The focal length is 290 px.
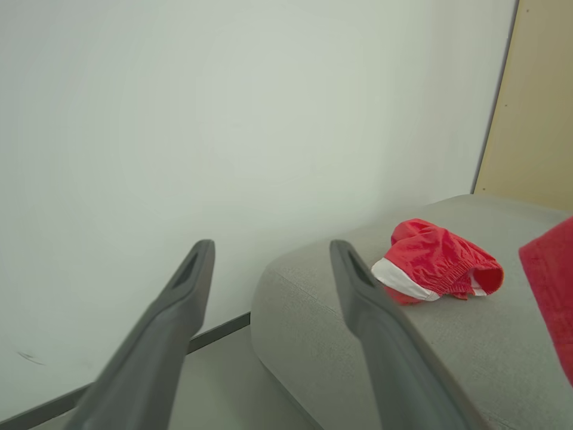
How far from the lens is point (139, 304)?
2.272 ft

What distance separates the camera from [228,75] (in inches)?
26.07

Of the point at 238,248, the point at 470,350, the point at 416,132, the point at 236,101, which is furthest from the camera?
the point at 416,132

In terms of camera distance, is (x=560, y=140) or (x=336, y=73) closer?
(x=336, y=73)

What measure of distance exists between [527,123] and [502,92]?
0.20m

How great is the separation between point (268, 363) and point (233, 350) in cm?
22.5

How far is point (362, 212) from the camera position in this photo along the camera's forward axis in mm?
1168

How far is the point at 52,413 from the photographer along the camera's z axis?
2.031 ft

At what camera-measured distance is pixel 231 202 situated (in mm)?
772

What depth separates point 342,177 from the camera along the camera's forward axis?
3.373 ft

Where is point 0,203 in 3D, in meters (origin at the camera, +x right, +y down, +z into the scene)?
(-0.496, -0.019, 0.475)

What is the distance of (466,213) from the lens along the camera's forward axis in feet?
2.80

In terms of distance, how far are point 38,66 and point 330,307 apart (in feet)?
2.09

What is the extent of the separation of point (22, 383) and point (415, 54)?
149.1cm

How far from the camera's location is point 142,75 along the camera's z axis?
0.55 m

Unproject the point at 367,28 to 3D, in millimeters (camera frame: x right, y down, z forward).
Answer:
(251, -576, 887)

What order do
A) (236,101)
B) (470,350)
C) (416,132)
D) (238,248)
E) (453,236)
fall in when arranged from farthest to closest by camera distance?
(416,132), (238,248), (236,101), (453,236), (470,350)

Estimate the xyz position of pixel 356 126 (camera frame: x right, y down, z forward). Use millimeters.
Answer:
(236, -298, 993)

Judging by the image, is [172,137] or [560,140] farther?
[560,140]

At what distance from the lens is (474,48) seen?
1341 millimetres

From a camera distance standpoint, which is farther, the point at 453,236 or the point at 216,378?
the point at 216,378

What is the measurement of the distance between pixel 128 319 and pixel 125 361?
74.3cm

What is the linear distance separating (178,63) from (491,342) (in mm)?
723
